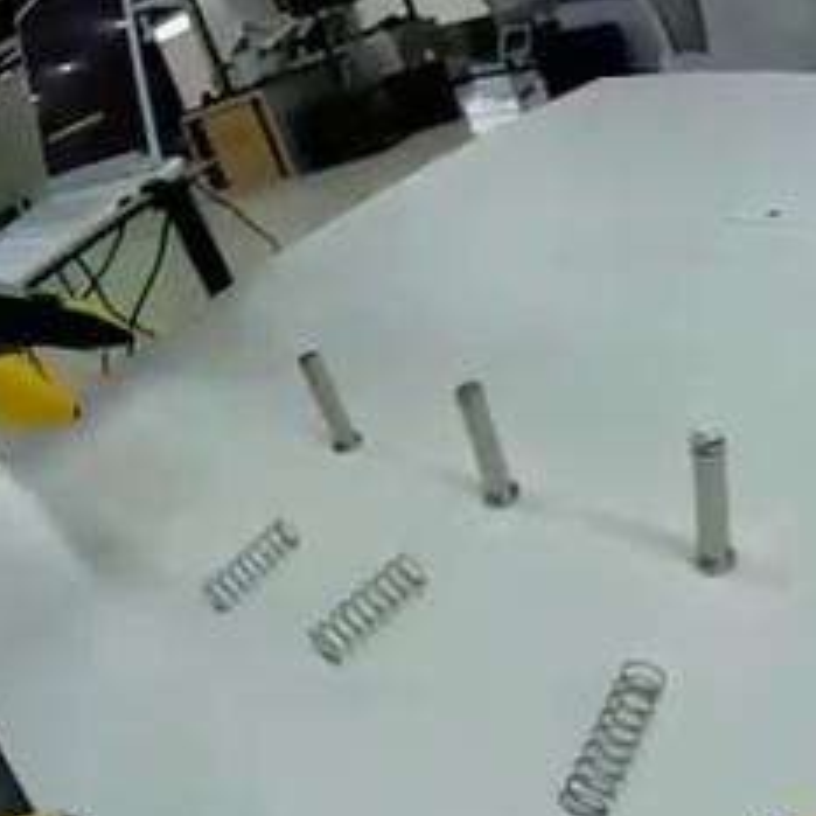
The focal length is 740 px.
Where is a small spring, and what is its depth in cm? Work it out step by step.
Pixel: (397, 583)
Edges: (319, 652), (415, 565)
Apparent span = sqrt((415 - 319)^2 + (652 - 565)^2) = 130 px
Real span ≈ 5.6 cm
Depth = focal length * real span / apparent span = 740 * 5.6 / 130 = 31.9 cm
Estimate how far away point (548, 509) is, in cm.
32.0
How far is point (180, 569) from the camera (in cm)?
37.5
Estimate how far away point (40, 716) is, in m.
0.321
